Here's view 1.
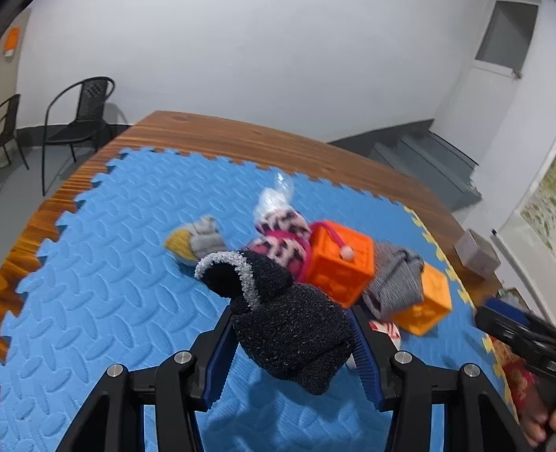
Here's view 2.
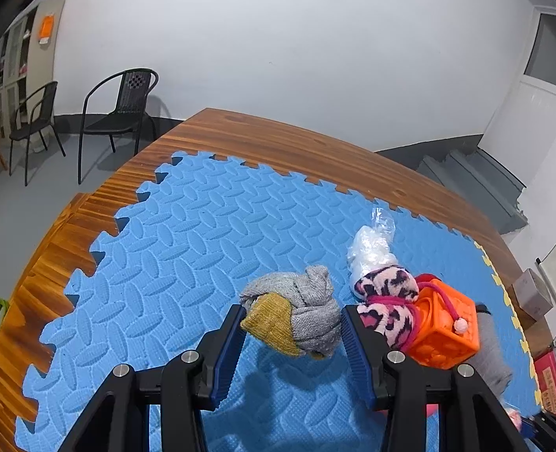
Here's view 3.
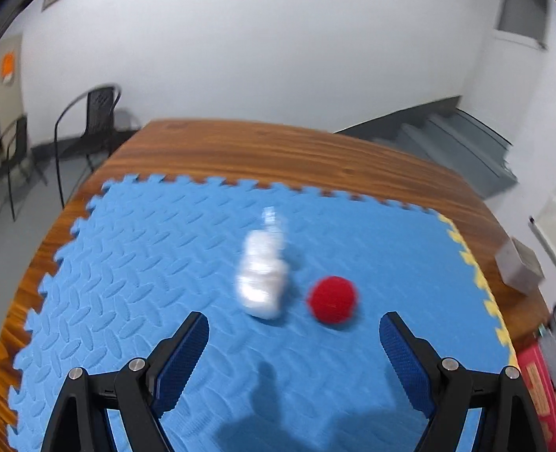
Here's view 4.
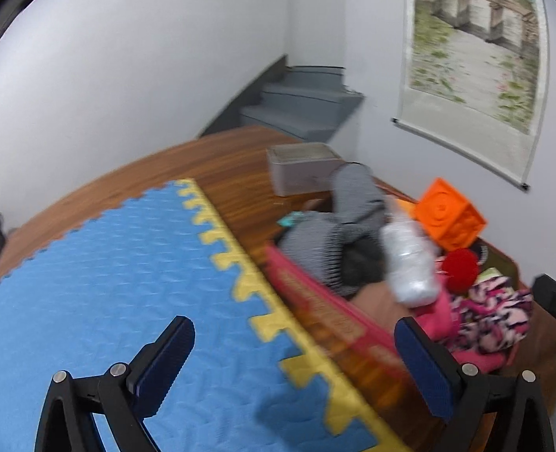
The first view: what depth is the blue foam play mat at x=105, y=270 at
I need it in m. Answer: By my estimate, the blue foam play mat at x=105, y=270 is 0.17 m from the camera.
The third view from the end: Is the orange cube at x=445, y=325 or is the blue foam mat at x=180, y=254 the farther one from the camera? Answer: As for the orange cube at x=445, y=325 and the blue foam mat at x=180, y=254, the farther away is the blue foam mat.
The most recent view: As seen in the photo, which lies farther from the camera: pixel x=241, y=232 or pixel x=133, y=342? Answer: Measured from the camera, the farther of pixel x=241, y=232 and pixel x=133, y=342 is pixel x=241, y=232.
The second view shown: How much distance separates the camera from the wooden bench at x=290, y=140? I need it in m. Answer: The wooden bench at x=290, y=140 lies at roughly 0.51 m from the camera.
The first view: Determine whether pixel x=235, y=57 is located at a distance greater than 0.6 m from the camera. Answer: yes
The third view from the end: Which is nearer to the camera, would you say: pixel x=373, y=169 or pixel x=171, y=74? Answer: Looking at pixel x=373, y=169 and pixel x=171, y=74, the camera sits closer to pixel x=373, y=169.
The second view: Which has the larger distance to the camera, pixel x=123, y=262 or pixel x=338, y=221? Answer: Ranking pixel x=123, y=262 and pixel x=338, y=221 by depth, the farther comes out as pixel x=338, y=221.
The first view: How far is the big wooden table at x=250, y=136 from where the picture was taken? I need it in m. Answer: From where the picture was taken, the big wooden table at x=250, y=136 is about 0.58 m away.
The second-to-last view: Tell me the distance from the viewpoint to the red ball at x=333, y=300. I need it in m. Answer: The camera depth at the red ball at x=333, y=300 is 0.16 m.
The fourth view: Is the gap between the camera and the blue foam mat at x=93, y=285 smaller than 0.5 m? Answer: yes
